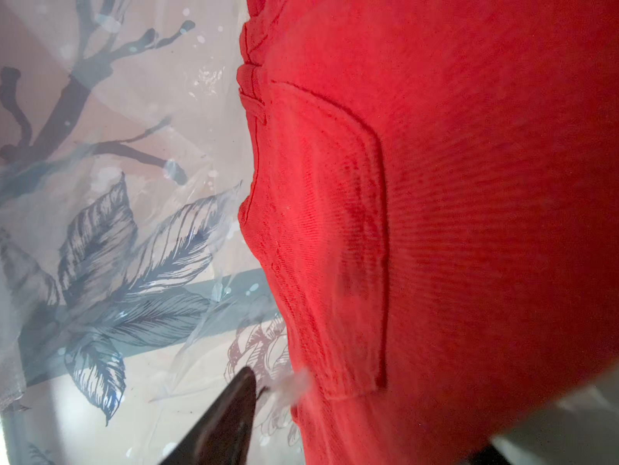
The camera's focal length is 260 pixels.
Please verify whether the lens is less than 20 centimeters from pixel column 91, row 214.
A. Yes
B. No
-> B
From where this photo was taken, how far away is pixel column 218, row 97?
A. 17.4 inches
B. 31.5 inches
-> A
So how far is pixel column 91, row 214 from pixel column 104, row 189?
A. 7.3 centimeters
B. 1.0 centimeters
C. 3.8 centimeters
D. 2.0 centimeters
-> C
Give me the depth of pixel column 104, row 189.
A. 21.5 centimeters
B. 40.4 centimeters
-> B
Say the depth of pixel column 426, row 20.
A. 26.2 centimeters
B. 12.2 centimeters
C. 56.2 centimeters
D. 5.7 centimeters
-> D
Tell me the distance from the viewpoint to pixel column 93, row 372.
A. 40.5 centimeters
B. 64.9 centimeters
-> A
